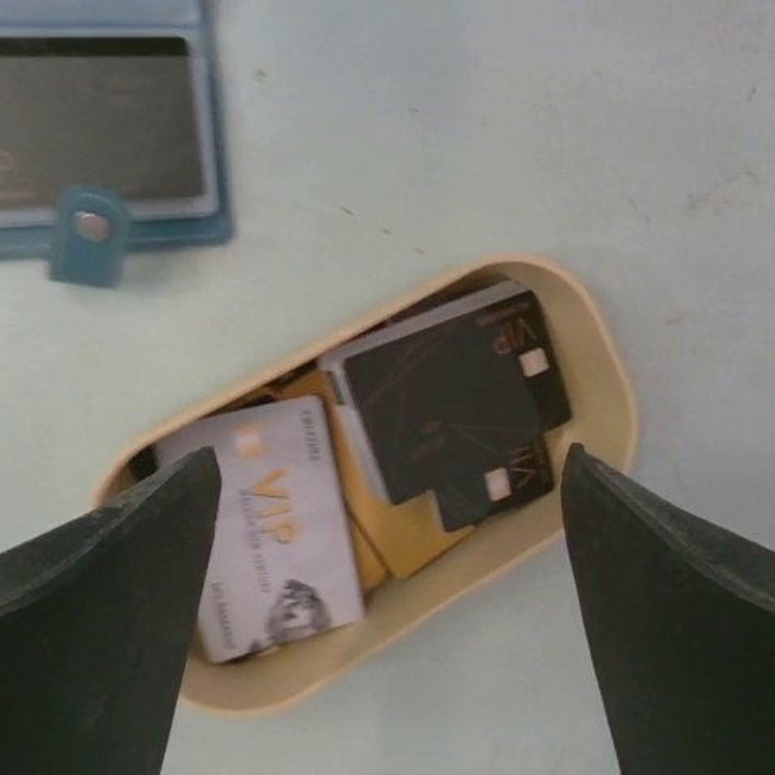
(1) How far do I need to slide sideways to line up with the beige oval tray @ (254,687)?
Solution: Left 0.046 meters
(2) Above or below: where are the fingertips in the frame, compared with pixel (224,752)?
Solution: Above
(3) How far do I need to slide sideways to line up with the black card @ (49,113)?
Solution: Left 0.111 meters
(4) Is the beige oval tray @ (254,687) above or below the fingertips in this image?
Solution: Below
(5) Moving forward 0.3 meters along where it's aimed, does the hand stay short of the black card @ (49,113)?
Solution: No
